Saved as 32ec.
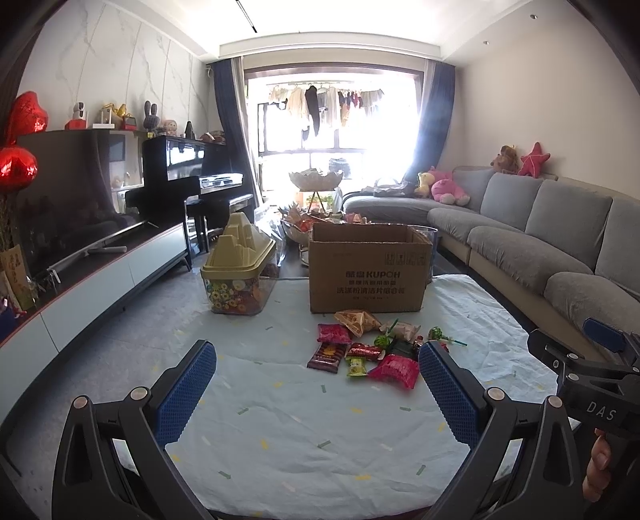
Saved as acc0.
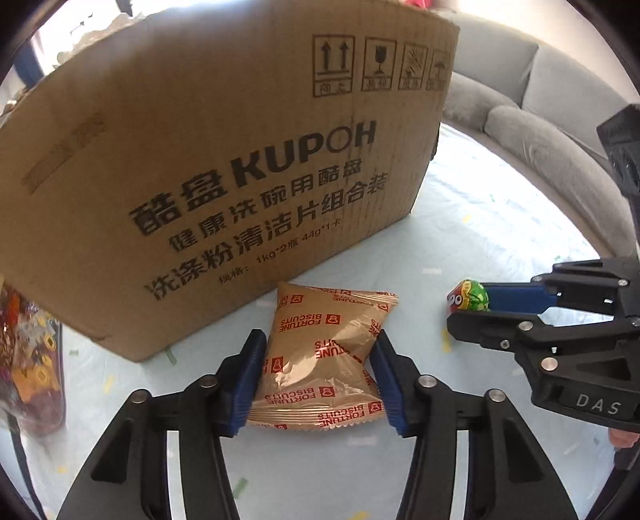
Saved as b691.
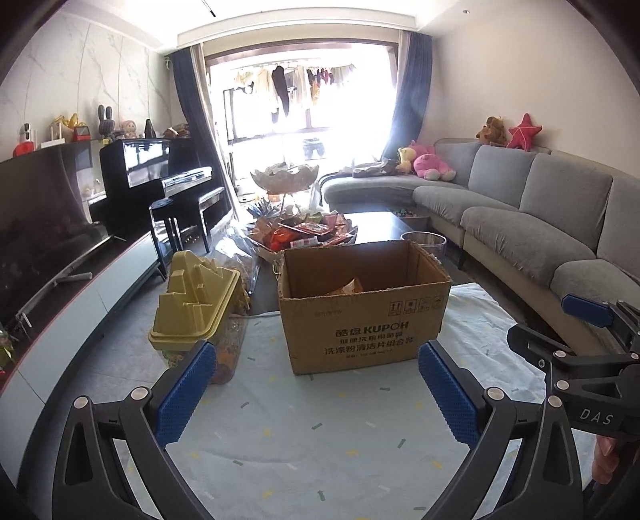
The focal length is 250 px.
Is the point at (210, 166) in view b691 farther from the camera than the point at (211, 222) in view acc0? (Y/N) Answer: Y
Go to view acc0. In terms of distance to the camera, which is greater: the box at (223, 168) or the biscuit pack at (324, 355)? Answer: the biscuit pack
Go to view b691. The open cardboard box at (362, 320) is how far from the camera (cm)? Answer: 30.8cm
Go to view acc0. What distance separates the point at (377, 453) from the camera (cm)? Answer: 9.6cm
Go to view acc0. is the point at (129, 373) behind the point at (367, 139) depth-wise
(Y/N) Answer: Y
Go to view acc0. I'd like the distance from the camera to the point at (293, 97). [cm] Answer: 6.4cm
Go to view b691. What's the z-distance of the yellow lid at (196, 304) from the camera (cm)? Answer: 33.0cm
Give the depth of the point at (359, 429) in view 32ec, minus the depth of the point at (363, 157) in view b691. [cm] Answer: -327.9cm
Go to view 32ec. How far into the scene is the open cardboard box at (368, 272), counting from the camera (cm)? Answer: 44.4cm
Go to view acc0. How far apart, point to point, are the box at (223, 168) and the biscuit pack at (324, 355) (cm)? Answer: 7.9cm
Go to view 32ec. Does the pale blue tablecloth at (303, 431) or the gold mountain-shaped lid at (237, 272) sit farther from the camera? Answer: the gold mountain-shaped lid
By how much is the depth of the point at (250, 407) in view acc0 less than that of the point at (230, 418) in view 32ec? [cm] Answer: 17.1cm
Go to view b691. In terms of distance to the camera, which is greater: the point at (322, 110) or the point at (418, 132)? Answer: the point at (322, 110)
